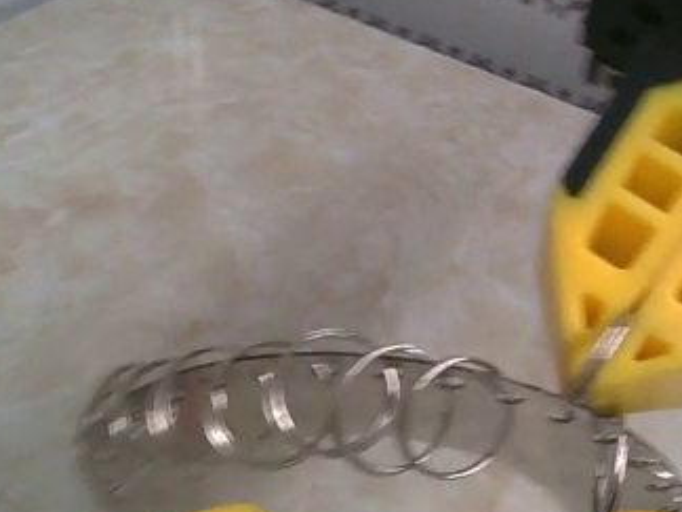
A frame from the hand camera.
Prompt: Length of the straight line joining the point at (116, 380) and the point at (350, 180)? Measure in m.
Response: 0.225

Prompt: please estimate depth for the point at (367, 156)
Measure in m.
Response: 0.624

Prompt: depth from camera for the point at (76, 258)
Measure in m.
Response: 0.524

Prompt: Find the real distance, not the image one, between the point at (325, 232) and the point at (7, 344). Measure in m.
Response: 0.201

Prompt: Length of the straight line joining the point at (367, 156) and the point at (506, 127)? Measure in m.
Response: 0.128

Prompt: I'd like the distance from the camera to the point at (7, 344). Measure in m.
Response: 0.472

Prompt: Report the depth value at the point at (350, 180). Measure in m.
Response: 0.601

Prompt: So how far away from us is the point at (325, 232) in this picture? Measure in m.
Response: 0.557

